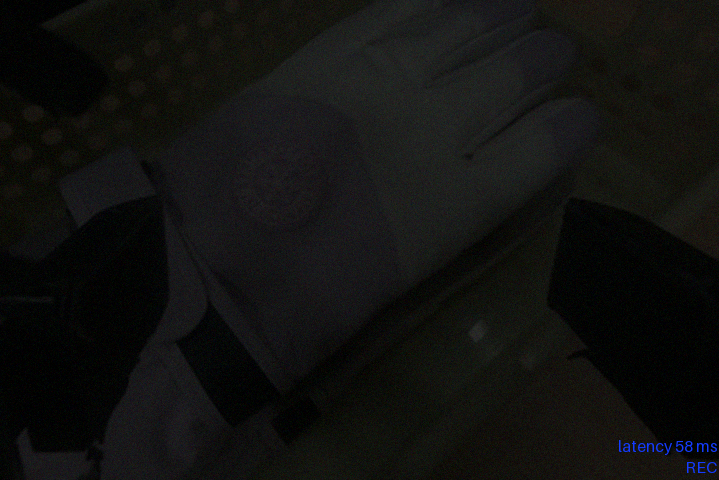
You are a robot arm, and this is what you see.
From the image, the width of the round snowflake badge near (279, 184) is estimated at 3 cm.
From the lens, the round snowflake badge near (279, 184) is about 16 cm away.
